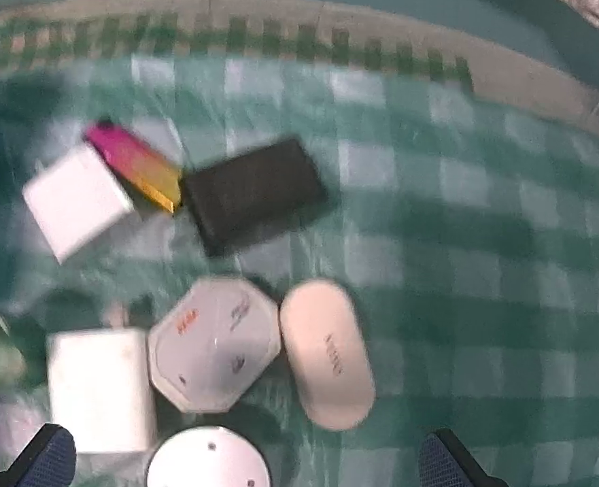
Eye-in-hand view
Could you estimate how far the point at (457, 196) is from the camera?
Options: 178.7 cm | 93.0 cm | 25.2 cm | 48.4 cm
25.2 cm

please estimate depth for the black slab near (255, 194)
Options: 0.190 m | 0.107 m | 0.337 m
0.190 m

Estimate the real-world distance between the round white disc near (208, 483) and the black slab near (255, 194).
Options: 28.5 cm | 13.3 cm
13.3 cm

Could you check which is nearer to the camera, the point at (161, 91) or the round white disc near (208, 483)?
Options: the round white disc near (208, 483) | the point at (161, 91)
the round white disc near (208, 483)

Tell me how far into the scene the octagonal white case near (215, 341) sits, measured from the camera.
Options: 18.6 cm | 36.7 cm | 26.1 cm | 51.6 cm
18.6 cm

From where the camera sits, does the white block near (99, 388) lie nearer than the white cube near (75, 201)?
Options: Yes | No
Yes

